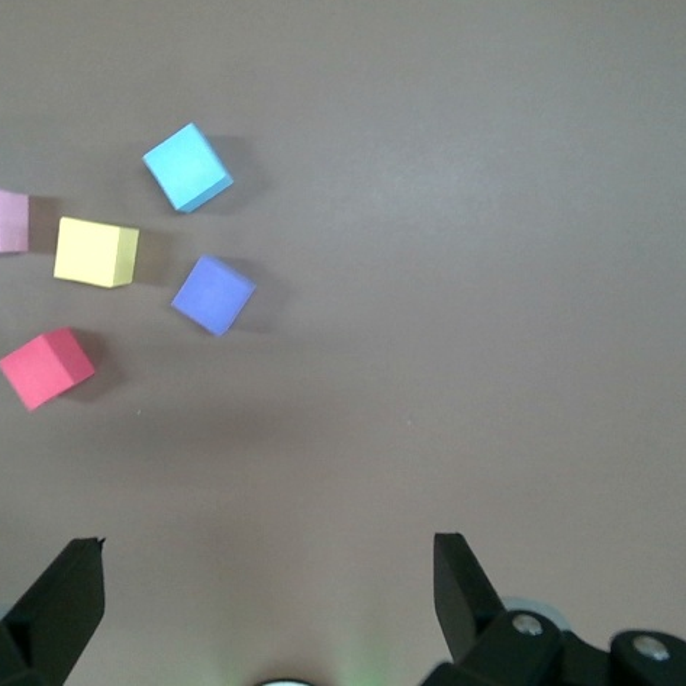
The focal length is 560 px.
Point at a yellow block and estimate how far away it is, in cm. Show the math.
Location: (94, 254)
Endpoints: (58, 247), (134, 260)
Span in pixels = √((134 − 58)² + (260 − 247)²) = 77 px
Physical span ≈ 7.7 cm
Depth = focal length × physical span ÷ span in pixels = 560 × 7.7 ÷ 77 = 56.0 cm
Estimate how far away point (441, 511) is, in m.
0.661
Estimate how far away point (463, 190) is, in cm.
60.0
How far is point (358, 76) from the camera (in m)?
0.585
